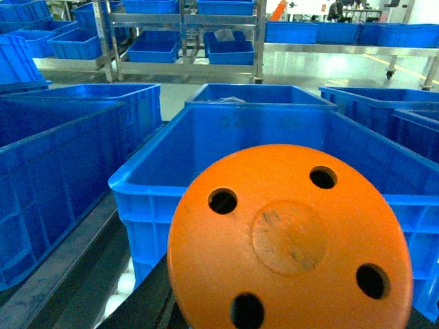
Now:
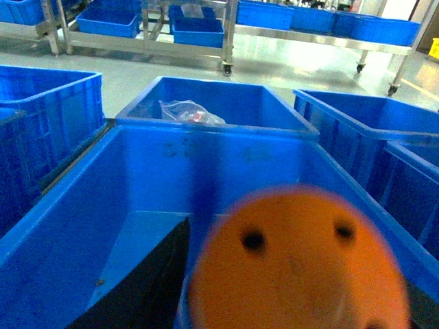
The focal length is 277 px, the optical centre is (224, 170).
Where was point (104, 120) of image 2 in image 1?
[162, 122]
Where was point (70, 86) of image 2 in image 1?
[142, 91]
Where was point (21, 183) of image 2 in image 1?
[121, 151]
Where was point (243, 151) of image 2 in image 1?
[278, 120]
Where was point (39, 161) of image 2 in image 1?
[126, 142]
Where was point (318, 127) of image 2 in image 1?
[341, 112]
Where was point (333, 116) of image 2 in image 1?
[351, 99]
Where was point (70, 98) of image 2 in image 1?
[142, 100]
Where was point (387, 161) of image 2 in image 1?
[396, 125]
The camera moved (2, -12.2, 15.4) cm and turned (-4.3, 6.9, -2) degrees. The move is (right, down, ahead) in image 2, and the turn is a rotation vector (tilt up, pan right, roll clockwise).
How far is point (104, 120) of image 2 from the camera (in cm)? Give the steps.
Match in image 1: (162, 122)
Lens distortion: small
Without the rotation = (162, 122) rotated by (4.3, -6.9, 2) degrees = (127, 95)
Parallax in y = 95 - 120 = -25 px
Pixels from centre = 95 - 170 = -75 px
Depth = (focal length * move down - pixels from centre * move ahead) / parallax = (277 * (-12.2) - (-75) * 15.4) / (-25) = (-3379.4 - (-1155)) / (-25) = -2224.4 / (-25) = 89.0 cm
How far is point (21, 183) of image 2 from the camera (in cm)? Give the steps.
Match in image 1: (121, 151)
Lens distortion: small
Without the rotation = (121, 151) rotated by (4.3, -6.9, 2) degrees = (81, 124)
Parallax in x = 81 - 21 = 60 px
Pixels from centre = 81 - 224 = -143 px
Depth = (focal length * move right - pixels from centre * move ahead) / parallax = (277 * 2 - (-143) * 15.4) / 60 = (554 - (-2202.2)) / 60 = 2756.2 / 60 = 45.9 cm
